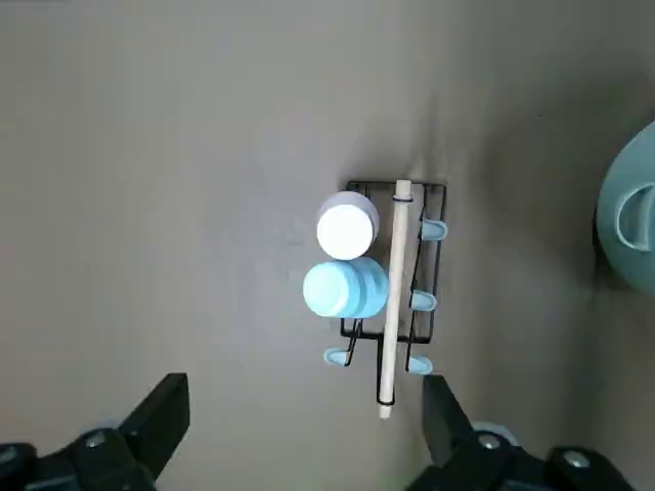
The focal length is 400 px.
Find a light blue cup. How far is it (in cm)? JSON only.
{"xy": [340, 288], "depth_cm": 40.6}
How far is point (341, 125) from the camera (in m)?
0.53
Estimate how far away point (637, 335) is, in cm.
53.9
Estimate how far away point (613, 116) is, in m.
0.49
